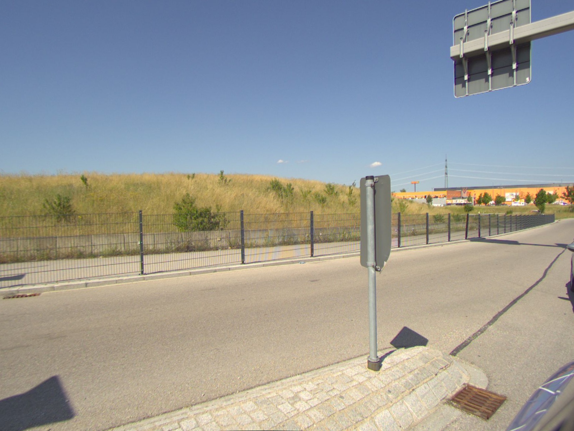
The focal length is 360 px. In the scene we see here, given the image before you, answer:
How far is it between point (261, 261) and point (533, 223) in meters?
37.9

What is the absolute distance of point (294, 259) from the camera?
979 centimetres

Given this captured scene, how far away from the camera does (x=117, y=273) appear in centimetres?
775

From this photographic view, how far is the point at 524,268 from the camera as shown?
993cm

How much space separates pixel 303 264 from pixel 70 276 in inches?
216

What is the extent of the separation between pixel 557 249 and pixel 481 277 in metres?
9.90

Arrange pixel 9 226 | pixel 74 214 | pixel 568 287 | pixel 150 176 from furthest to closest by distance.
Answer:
1. pixel 150 176
2. pixel 74 214
3. pixel 9 226
4. pixel 568 287

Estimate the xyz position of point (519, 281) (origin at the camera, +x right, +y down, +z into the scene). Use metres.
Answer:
(4.94, 1.36, 7.95)

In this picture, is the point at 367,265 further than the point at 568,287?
Yes

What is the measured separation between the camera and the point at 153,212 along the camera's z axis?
17.5m

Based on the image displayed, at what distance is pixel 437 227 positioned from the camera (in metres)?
29.3

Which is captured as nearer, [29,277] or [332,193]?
[29,277]

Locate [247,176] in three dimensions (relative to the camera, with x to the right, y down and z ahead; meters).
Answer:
(-3.79, -3.55, 33.75)

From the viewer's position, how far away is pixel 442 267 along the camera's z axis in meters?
9.63

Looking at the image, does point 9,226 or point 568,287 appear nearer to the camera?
point 568,287

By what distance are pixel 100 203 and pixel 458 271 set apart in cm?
1561

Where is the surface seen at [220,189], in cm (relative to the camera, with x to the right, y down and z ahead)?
(-457, -170, 2403)

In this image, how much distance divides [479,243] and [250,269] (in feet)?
43.3

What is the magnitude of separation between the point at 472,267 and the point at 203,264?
7158 millimetres

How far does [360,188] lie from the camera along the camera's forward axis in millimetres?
45596

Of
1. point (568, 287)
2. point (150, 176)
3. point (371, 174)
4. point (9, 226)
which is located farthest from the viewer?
point (150, 176)

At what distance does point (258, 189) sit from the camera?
26.3 metres

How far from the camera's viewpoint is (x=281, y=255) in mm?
11597
